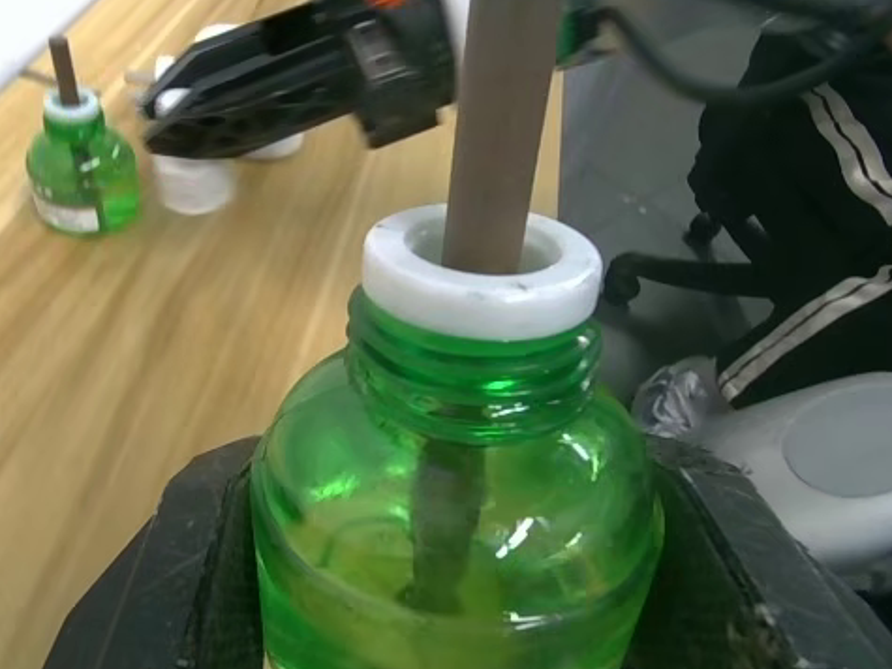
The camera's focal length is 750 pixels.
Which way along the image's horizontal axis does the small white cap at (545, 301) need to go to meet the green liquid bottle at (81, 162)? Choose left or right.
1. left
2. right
1
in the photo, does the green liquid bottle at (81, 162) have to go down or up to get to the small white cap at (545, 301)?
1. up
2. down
2
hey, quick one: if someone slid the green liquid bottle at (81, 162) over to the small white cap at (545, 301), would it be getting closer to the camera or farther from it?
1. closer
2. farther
1
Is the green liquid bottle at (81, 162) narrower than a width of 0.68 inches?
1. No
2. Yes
1
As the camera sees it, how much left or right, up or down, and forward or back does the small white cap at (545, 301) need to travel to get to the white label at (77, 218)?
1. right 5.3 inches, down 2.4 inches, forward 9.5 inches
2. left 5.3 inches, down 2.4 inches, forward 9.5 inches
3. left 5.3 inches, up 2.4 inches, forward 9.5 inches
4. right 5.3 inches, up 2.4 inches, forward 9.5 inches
3
